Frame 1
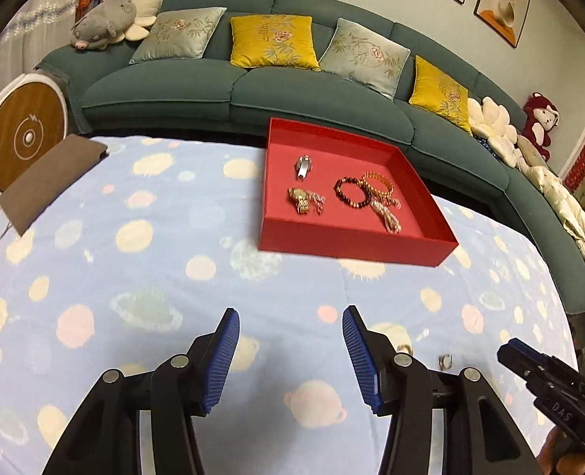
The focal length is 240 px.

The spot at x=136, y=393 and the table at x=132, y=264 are 18.1 centimeters apart.
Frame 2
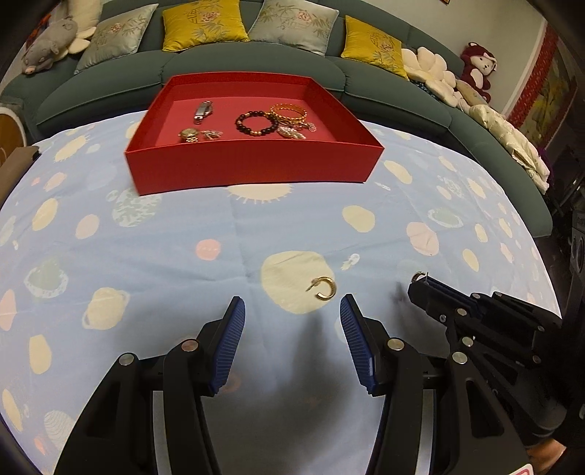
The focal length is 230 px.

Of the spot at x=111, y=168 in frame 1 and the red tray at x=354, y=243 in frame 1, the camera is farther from the spot at x=111, y=168 in frame 1.
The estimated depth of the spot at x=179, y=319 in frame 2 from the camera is 12.7 centimeters.
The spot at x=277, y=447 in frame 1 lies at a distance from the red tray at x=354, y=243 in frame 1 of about 20.1 centimeters.
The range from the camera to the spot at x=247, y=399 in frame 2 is 10.9 centimeters.
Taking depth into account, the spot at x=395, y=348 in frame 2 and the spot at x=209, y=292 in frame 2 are 11.7 centimeters apart.
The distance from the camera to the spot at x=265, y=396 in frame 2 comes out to 11.2 centimeters.
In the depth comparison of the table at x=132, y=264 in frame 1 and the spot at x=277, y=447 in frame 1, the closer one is the spot at x=277, y=447 in frame 1.
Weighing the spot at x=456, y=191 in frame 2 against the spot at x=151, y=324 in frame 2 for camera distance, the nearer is the spot at x=151, y=324 in frame 2.
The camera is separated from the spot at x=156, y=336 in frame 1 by 16.8 centimeters.
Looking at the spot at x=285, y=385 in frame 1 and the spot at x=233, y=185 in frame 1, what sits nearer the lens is the spot at x=285, y=385 in frame 1.
